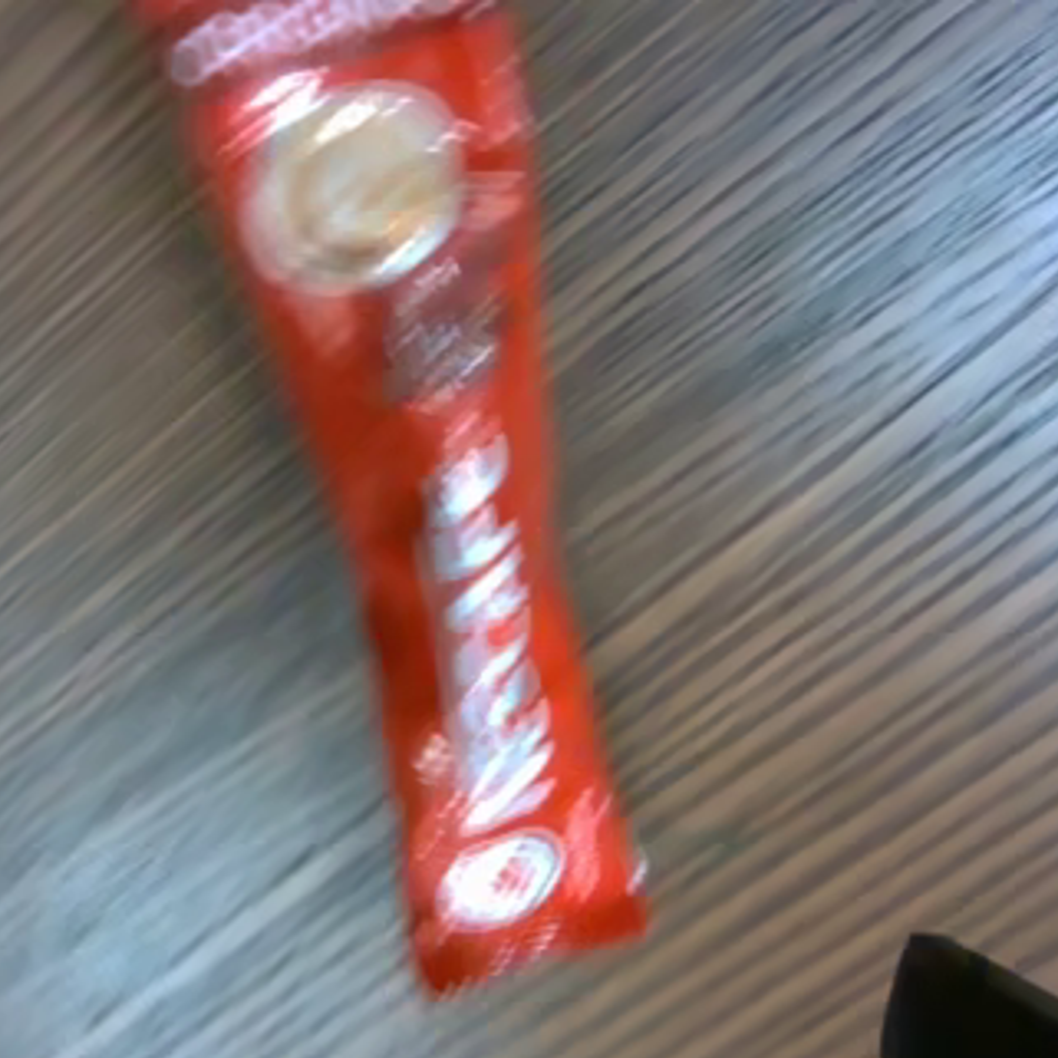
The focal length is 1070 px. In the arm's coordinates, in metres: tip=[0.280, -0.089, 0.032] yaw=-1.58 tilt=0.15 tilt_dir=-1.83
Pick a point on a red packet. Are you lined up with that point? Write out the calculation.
Red packet: at (357, 110)
Spot straight below the gripper: (320, 704)
Offset right in the image ≈ 0.003 m
Offset up in the image ≈ 0.069 m
Image right, in the arm's axes = (cos(yaw), sin(yaw)) = (cos(-1.58), sin(-1.58)) = (-0.009, -1.000)
Image up, in the arm's axes = (-sin(yaw), cos(yaw)) = (1.000, -0.009)
Move = offset right * image right + offset up * image up = 0.003 * (-0.009, -1.000) + 0.069 * (1.000, -0.009) = (0.069, -0.004) m
New position = tip + move = (0.280, -0.089) + (0.069, -0.004) = (0.349, -0.093) m
Distance to move = sqrt(0.069^2 + (-0.004)^2) = 0.069 m
Lined up (within 0.02 m)? 0.069 >= 0.02, so no
